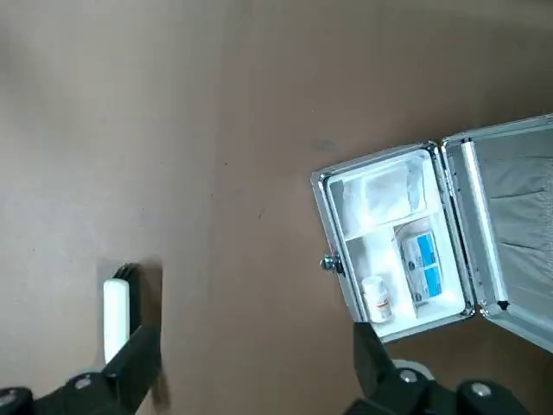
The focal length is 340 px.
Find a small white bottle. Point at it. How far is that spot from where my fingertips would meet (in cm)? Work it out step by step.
Where the fingertips would meet: at (259, 326), depth ≈ 15.6 cm
Small white bottle: at (377, 297), depth ≈ 46.4 cm
Ahead = object depth - fingertip depth = 46.4 - 15.6 = 30.8 cm
Right of the fingertips ≈ 14.7 cm
Down from the fingertips ≈ 6.9 cm
Straight-line distance = sqrt(ahead^2 + right^2 + down^2) = sqrt(30.8^2 + 14.7^2 + 6.9^2) = 34.8 cm
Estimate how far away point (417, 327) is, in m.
0.467
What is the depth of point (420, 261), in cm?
47.5
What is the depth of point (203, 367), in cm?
58.5
